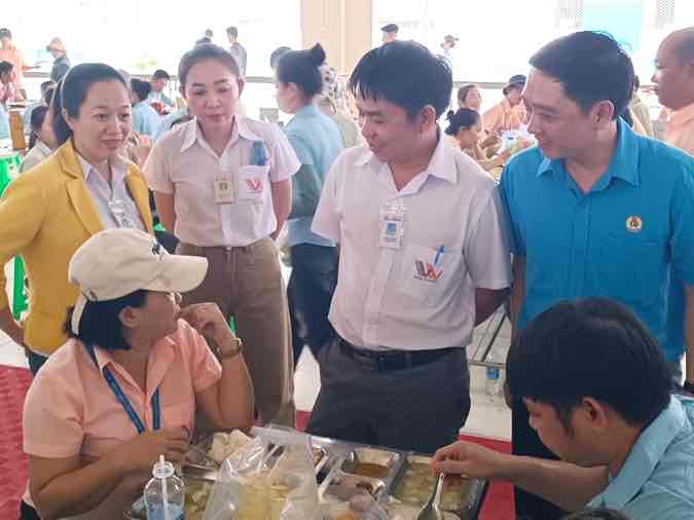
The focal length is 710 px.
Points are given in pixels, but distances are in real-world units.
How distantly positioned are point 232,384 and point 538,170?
3.14ft

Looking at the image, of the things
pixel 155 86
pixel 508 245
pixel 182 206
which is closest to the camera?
pixel 508 245

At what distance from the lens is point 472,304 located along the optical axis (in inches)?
77.0

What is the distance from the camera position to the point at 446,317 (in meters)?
1.90

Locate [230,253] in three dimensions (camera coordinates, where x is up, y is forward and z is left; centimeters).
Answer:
(3, 270, 44)

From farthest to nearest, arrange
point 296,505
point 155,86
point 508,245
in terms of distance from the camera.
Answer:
point 155,86 > point 508,245 > point 296,505

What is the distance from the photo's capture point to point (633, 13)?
9285 millimetres

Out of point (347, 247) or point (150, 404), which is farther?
point (347, 247)

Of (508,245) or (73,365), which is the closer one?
(73,365)

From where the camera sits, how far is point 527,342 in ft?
3.93

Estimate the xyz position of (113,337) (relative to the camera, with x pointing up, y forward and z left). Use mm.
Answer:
(-176, 1627, 530)

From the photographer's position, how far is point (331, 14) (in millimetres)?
10528

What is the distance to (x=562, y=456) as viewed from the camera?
49.6 inches

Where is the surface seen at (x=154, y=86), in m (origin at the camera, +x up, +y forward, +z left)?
(1.93, 7.97, 2.14)

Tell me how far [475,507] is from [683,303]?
2.56ft

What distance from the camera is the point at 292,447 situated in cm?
143

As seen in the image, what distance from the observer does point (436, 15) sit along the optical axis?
10.3 metres

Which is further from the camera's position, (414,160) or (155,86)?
(155,86)

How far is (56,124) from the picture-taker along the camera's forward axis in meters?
2.29

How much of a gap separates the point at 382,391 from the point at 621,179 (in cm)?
81

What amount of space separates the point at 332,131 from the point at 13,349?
2.25 metres

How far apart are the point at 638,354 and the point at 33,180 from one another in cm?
169

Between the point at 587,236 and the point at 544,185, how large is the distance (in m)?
0.17
